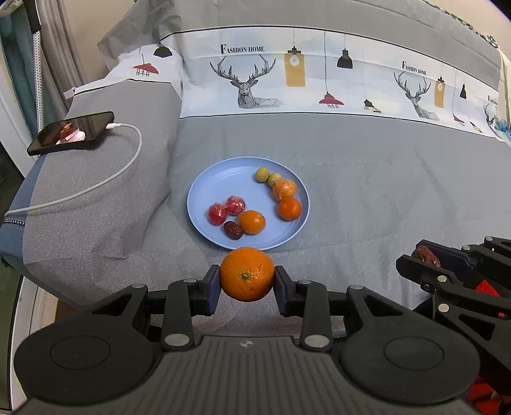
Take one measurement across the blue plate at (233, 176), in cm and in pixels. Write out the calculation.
Real size ≈ 20.1 cm
Edge pixels: (186, 202), (309, 204)
Apparent size = √((309 − 186)² + (204 − 202)²) = 123 px
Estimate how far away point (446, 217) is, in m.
0.38
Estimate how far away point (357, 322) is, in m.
0.07
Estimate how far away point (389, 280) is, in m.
0.31
